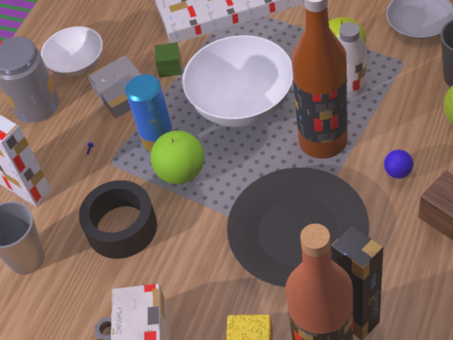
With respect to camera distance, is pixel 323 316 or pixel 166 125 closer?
pixel 323 316

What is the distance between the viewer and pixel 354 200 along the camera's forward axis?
123.0 centimetres

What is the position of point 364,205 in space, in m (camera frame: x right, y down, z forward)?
(0.197, 0.050, 1.220)

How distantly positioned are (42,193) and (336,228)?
17.84 inches

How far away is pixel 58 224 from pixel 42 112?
0.213 metres

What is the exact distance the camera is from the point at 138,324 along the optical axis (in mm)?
1089

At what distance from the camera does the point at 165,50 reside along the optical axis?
1.425 meters

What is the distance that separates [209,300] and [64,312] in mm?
206

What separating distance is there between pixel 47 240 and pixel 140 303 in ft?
0.794

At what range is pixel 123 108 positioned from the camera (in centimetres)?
139.5

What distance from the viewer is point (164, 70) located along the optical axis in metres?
1.431

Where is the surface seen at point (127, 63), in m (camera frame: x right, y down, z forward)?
(-0.166, -0.179, 1.434)

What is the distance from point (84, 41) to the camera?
1501mm

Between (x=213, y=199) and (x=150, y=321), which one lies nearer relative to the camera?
(x=150, y=321)

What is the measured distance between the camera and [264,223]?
4.077 feet

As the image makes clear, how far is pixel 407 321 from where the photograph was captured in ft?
3.710

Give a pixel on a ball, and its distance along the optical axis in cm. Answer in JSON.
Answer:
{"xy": [398, 163], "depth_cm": 123.3}

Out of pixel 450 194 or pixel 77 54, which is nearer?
pixel 450 194
